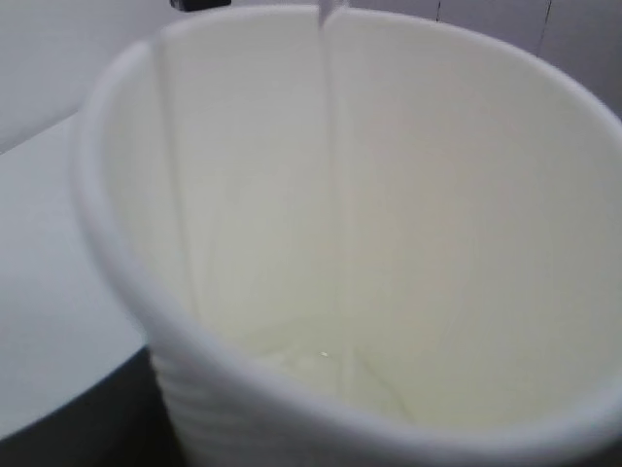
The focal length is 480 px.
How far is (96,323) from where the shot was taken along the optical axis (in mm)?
288

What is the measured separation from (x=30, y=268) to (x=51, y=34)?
0.292 m

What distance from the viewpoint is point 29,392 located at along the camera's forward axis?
0.253m

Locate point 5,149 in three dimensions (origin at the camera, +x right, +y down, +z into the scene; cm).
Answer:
(-31.0, -6.9, 48.9)

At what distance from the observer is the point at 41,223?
0.374m

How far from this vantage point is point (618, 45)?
1.101 meters

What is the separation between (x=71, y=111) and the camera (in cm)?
55.2

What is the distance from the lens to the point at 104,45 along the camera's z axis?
56.7cm

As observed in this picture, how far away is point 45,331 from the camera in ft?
0.934

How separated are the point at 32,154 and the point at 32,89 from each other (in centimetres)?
7.8

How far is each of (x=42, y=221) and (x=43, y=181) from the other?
0.068 metres

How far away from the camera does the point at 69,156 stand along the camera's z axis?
471 mm

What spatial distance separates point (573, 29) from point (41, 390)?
127.5 centimetres

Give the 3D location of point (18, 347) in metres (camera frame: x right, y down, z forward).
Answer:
(-0.168, 0.075, 0.277)

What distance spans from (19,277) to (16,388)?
93 millimetres

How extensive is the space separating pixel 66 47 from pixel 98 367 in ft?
1.311

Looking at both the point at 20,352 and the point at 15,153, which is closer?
the point at 20,352

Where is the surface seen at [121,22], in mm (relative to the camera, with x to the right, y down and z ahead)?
(-228, -235, 581)

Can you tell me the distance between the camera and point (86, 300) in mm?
304

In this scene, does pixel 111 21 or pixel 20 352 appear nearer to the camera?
pixel 20 352
